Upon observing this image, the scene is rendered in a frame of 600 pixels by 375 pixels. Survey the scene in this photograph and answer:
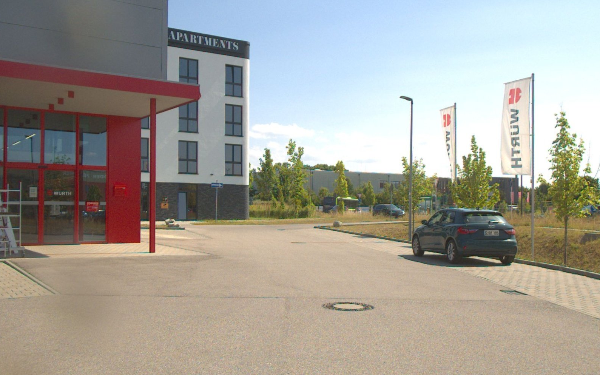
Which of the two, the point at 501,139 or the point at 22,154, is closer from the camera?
the point at 22,154

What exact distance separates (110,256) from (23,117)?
7749 mm

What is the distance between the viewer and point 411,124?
2675 centimetres

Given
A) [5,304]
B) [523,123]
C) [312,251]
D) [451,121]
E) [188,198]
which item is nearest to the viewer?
[5,304]

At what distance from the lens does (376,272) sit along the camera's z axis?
13044mm

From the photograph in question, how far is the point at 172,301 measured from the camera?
9.09 meters

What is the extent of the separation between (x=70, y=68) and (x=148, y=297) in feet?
27.1

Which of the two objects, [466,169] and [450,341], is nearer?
[450,341]

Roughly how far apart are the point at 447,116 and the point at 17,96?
22886 millimetres

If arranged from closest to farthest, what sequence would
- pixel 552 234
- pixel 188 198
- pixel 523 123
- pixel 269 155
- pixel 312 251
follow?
1. pixel 312 251
2. pixel 523 123
3. pixel 552 234
4. pixel 188 198
5. pixel 269 155

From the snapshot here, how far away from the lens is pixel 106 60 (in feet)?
52.5

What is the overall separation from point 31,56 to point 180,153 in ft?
113

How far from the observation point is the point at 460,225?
1585 centimetres

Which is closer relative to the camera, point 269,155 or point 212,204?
point 212,204

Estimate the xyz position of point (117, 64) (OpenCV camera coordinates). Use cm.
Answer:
(-479, -308, 1613)

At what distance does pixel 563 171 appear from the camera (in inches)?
876

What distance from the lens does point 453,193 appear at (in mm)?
29211

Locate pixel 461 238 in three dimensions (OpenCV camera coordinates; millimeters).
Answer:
(4164, 1253, 15662)

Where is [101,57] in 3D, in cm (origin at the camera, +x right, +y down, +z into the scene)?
(-515, -322, 1592)

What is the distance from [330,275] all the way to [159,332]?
5.77 m

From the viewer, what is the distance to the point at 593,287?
1130 centimetres

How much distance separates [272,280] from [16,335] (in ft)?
17.3

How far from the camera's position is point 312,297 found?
9.73 metres
